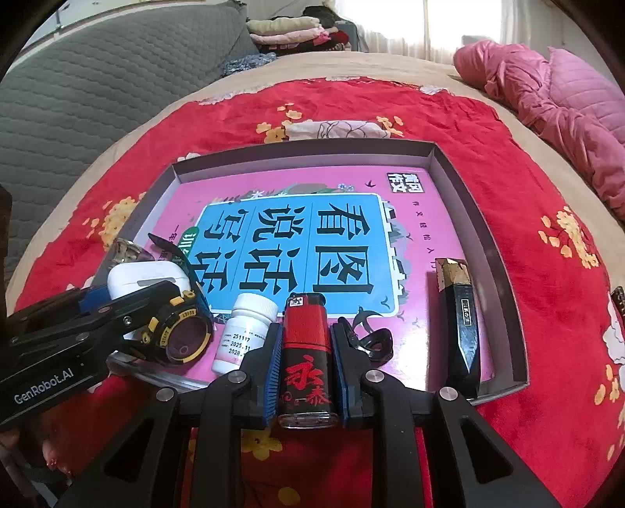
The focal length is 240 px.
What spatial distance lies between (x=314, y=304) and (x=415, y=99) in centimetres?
48.3

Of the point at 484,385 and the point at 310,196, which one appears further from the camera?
the point at 310,196

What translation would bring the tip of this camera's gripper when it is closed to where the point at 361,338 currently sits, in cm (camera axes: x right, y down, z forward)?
(2.9, 0.3, 0.1)

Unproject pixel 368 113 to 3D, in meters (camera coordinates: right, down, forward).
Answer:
(0.096, -0.244, 0.318)

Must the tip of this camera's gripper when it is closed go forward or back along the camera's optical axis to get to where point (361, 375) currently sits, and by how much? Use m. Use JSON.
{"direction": "back", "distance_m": 0.050}

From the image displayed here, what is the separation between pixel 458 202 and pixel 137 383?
28.3 cm

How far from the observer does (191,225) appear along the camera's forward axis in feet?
0.681

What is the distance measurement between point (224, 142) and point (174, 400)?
0.341m

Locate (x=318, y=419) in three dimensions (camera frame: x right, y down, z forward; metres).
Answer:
(0.004, 0.055, 0.076)

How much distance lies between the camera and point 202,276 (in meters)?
0.170

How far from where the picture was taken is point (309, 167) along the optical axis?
0.769 feet

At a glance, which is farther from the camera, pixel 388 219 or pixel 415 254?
pixel 388 219

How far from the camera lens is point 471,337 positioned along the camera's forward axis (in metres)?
0.098

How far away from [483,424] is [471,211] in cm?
15.0

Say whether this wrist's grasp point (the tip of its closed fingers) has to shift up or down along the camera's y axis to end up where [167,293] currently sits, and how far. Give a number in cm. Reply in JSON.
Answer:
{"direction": "up", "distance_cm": 2.3}

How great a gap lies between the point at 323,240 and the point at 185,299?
103 mm

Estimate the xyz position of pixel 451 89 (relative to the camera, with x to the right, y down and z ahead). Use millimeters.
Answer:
(439, -545, 485)

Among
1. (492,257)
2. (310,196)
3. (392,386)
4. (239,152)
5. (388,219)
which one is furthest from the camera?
(239,152)

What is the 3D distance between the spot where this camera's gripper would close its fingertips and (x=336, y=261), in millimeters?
56

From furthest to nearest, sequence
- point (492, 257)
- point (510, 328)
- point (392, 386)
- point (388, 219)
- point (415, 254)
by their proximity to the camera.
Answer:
point (388, 219) → point (415, 254) → point (492, 257) → point (510, 328) → point (392, 386)

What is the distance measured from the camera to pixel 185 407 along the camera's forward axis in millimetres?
63

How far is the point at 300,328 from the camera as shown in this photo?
10.9 centimetres

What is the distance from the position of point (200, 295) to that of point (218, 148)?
10.27 inches

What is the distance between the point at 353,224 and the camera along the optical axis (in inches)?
7.12

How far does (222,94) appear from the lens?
1.734ft

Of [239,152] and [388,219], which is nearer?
[388,219]

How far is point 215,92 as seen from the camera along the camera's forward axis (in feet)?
1.957
